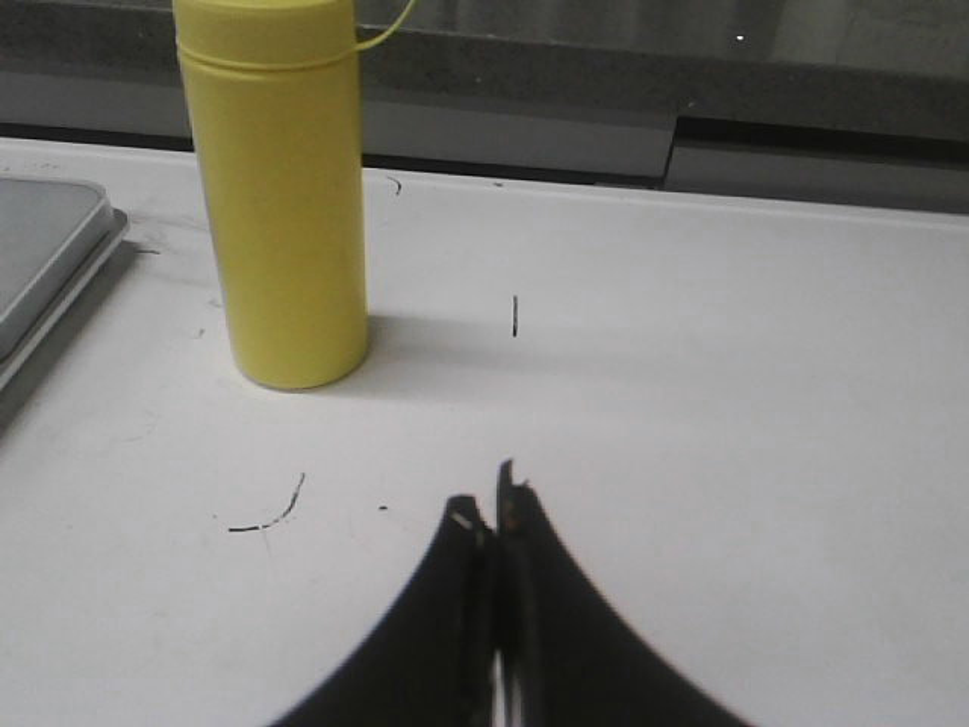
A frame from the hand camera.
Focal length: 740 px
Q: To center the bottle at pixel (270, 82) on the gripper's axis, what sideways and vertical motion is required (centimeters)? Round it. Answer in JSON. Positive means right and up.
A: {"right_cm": -7, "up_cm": 7}
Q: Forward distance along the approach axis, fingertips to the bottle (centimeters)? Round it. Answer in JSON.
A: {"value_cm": 17}
